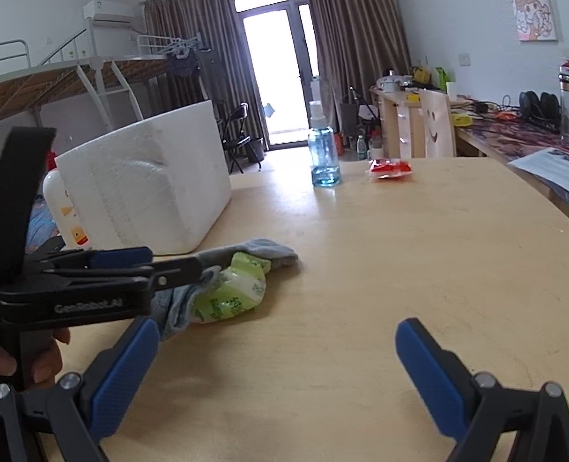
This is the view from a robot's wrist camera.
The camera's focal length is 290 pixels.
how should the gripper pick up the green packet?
gently, it looks soft and crinkly
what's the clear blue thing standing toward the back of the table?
a pump or spray bottle
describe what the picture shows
A gripper view over a light wooden table with a second hand-held gripper at left near a grey cloth and a shiny packet, plus a white box, a bottle and a red packet, in a room with a bunk bed, curtains and a desk.
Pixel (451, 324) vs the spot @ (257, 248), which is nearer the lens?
Pixel (451, 324)
